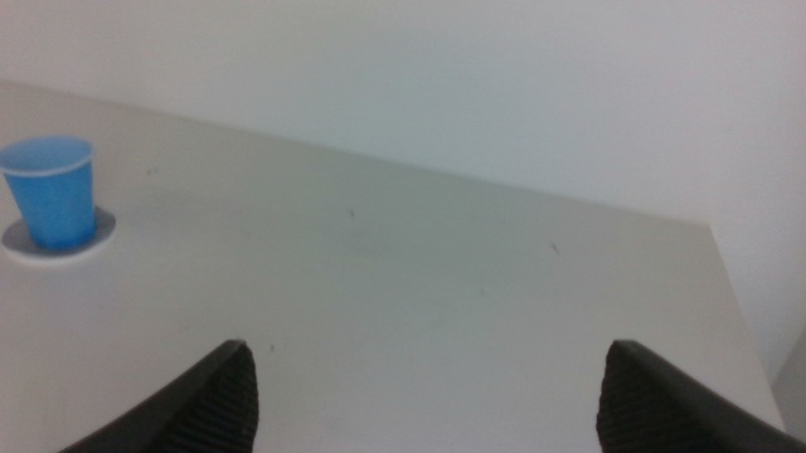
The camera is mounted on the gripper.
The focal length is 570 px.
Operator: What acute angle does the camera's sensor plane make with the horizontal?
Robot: 59 degrees
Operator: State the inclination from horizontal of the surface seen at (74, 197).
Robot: 84 degrees
